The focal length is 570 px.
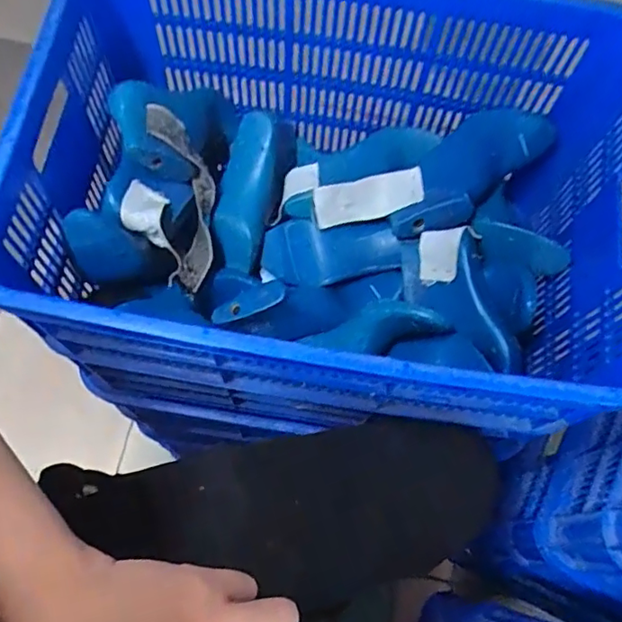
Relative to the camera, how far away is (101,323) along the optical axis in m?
0.47

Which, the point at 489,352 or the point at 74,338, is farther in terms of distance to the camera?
the point at 489,352

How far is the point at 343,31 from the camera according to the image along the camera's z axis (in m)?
0.68

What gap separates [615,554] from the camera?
61.0cm

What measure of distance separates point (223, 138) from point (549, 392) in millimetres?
587

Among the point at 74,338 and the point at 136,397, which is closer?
the point at 74,338

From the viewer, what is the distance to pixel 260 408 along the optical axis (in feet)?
2.28

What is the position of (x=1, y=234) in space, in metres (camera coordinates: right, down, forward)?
(-0.289, -0.070, 0.530)

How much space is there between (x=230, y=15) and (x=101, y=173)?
23.8 centimetres

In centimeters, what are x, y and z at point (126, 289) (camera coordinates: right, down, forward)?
(-22.9, -2.5, 70.1)

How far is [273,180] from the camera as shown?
0.77 m

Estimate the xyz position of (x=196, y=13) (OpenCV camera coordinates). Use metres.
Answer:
(-0.131, -0.333, 0.682)

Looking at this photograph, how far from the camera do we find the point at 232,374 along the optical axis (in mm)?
577

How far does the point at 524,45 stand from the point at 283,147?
0.954 feet

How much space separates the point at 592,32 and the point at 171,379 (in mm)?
578

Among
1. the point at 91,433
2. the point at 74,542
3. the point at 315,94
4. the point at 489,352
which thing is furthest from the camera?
the point at 91,433

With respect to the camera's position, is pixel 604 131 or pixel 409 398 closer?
pixel 409 398

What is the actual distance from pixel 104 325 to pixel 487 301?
41.7 cm

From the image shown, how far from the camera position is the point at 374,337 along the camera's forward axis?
26.12 inches

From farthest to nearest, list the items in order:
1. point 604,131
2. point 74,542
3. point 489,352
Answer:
point 604,131, point 489,352, point 74,542

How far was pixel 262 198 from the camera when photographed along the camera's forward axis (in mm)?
772

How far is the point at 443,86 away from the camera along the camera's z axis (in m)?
0.73

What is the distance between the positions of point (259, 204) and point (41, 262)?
288 mm
